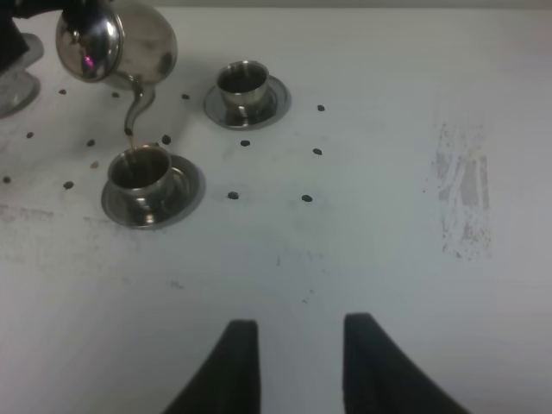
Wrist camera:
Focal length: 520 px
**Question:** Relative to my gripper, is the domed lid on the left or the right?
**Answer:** Left

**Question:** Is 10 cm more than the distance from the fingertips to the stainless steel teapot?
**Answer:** No

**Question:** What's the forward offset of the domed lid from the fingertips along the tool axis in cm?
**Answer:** 31.9 cm

